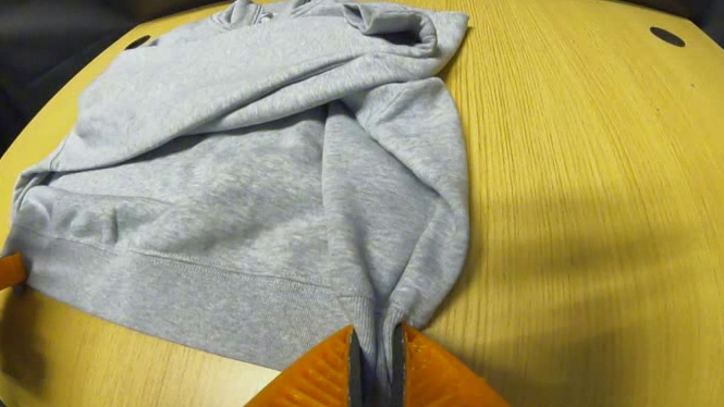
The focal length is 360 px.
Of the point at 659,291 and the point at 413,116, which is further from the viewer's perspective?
the point at 413,116

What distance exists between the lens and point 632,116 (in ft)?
0.636

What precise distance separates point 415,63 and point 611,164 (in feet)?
0.483

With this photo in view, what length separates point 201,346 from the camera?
5.80 inches

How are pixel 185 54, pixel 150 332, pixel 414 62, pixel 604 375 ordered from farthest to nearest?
1. pixel 185 54
2. pixel 414 62
3. pixel 150 332
4. pixel 604 375

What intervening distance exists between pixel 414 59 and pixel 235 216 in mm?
159

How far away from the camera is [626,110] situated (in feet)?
0.652

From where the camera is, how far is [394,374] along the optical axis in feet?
0.340

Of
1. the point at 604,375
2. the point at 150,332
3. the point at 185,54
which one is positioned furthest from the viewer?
the point at 185,54

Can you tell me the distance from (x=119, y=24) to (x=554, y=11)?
742 mm

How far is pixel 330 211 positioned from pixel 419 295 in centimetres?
6.3

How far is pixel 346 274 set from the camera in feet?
0.486

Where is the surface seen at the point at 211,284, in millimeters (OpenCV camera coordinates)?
(-78, 48, 164)

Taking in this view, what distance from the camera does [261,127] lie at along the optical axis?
0.225 meters

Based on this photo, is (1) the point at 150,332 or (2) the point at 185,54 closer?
(1) the point at 150,332

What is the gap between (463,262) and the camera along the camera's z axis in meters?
0.151

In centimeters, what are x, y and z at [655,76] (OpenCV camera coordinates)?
(27.3, -13.1, 21.7)

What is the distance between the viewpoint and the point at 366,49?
0.709ft

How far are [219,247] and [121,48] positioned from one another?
0.571 meters

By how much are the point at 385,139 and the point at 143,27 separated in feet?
2.071

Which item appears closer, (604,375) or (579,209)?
(604,375)

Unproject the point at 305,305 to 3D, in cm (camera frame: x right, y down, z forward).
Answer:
(-2.6, 5.3, 15.2)

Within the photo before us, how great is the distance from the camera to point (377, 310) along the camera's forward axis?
0.142m
